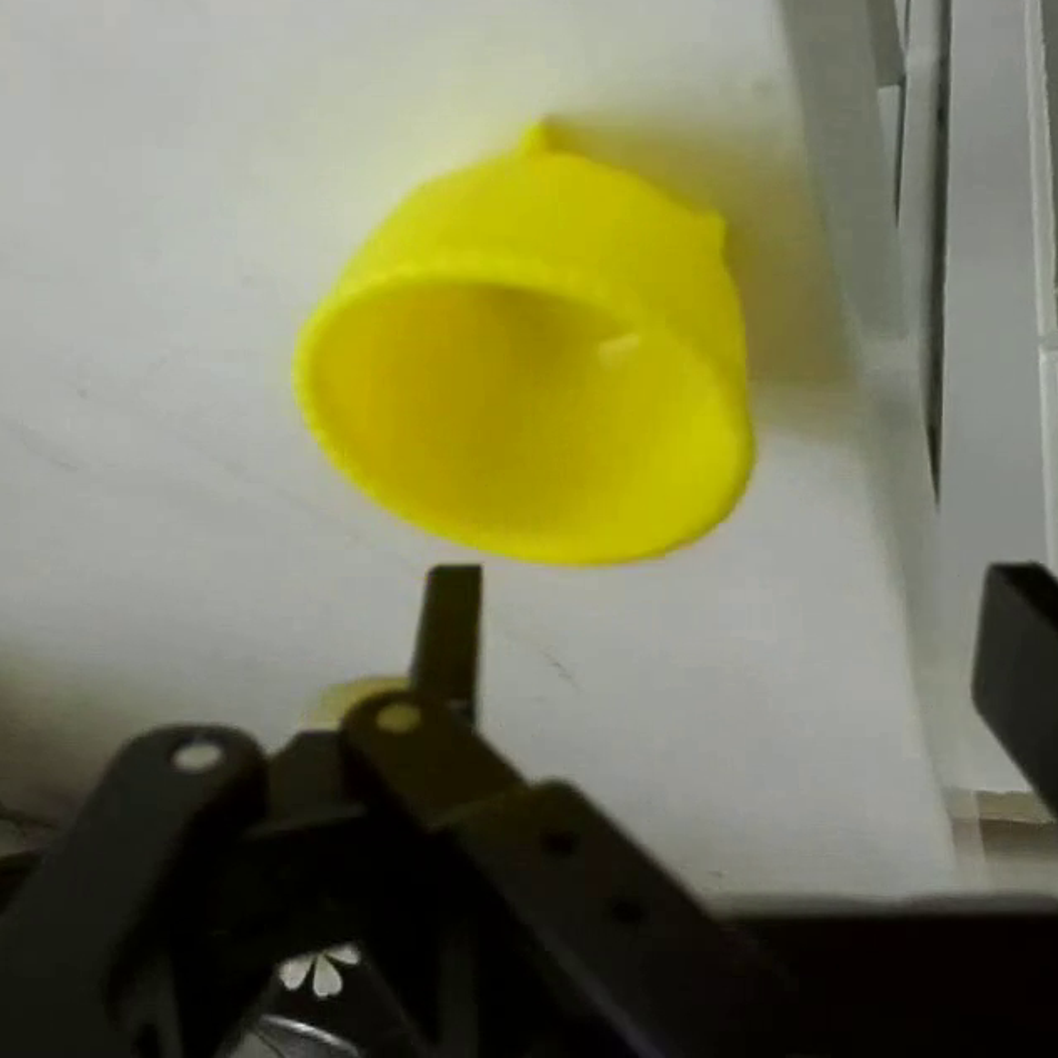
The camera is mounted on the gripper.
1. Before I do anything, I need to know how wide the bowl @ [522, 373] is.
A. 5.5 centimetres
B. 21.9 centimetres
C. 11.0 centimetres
A.
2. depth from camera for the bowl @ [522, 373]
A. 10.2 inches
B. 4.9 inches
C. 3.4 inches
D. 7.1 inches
D.
